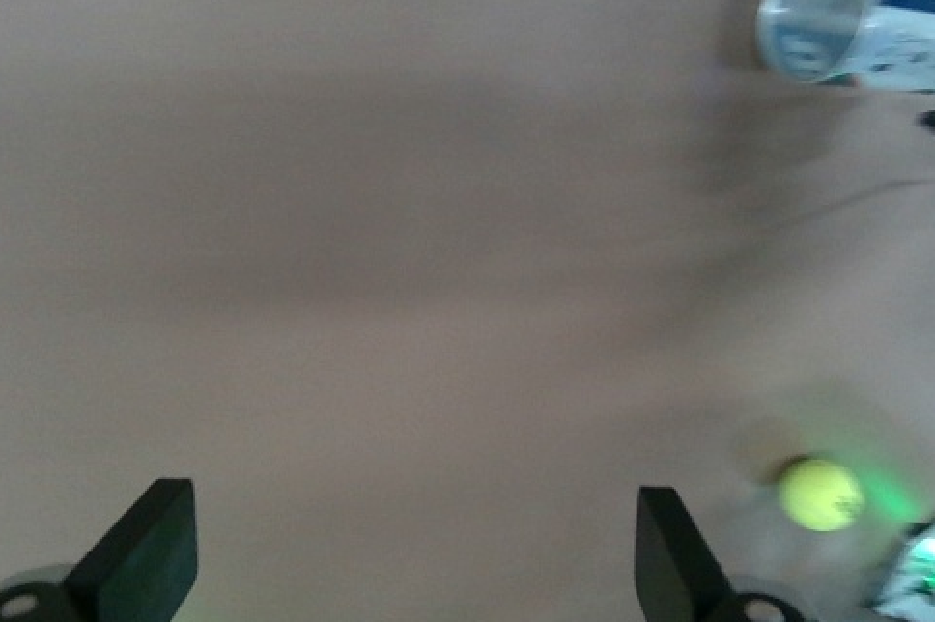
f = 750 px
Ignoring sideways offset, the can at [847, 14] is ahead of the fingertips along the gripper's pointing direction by 25.2 cm.
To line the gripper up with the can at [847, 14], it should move 21.6 cm right and 16.4 cm up.
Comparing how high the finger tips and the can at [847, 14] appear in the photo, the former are lower.
